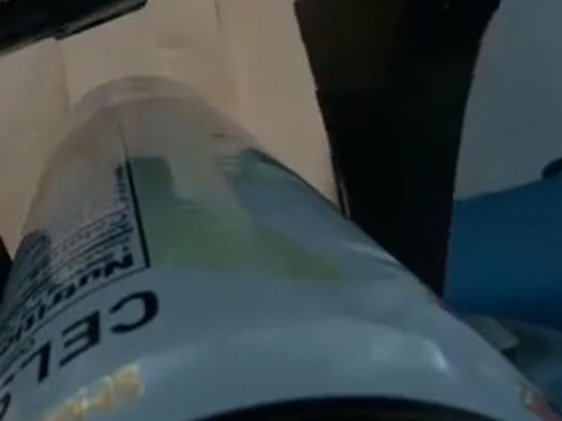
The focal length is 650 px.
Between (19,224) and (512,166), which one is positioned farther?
(512,166)

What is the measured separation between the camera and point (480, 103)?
1715 mm

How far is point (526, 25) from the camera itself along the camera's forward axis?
1876mm

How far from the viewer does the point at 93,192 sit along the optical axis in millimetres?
97

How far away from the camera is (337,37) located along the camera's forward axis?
13.3 cm

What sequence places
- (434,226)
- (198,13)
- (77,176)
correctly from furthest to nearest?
(198,13) > (434,226) > (77,176)

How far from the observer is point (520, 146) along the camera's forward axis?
1718 millimetres

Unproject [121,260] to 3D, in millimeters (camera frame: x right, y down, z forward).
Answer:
(-18, 6, 73)

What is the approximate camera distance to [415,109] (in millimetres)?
119

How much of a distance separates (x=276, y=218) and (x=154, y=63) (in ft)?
1.000

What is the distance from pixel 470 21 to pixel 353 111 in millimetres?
27

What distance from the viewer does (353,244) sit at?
0.084 metres

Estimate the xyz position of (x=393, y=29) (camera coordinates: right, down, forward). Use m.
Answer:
(0.017, -0.029, 0.113)

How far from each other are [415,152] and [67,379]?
8.2 centimetres

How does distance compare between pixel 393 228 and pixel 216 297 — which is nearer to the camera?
pixel 216 297

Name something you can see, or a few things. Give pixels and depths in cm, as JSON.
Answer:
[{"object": "can", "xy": [166, 345], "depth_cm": 5.7}]

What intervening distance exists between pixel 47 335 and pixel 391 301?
3.6 cm

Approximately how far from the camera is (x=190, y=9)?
1.285ft
